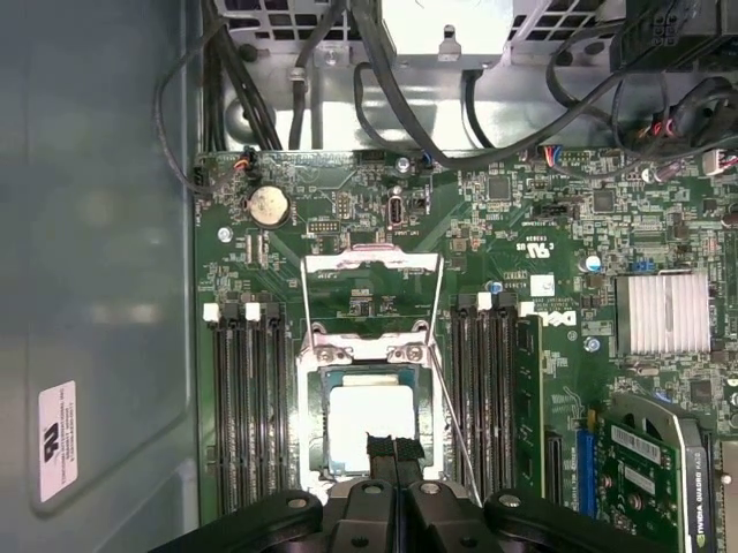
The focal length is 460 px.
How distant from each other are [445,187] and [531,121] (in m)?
0.07

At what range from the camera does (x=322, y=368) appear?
23.9cm

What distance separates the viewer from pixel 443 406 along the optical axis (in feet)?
0.81

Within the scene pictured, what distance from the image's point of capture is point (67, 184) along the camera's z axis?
5.44 inches

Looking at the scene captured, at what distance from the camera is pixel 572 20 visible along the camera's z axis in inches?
9.33

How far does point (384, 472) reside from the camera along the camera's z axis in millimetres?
125

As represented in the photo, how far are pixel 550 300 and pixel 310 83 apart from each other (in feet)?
0.60

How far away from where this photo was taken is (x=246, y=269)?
0.24m

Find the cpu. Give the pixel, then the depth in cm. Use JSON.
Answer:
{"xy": [369, 415], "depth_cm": 23.6}

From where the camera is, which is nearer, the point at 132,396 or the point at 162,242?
the point at 132,396

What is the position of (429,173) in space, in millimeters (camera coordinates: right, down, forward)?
(34, -60, 248)

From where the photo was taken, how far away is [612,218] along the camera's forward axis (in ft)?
0.82

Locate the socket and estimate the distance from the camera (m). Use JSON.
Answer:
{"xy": [309, 429], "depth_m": 0.241}

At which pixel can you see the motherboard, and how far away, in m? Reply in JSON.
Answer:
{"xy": [346, 219], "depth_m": 0.246}

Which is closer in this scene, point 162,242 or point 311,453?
point 162,242

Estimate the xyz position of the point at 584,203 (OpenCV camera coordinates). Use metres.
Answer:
(0.120, -0.044, 0.251)

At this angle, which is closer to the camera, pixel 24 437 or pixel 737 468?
pixel 24 437

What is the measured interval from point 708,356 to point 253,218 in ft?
0.86

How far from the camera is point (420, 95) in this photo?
0.861ft

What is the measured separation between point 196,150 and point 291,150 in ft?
0.17
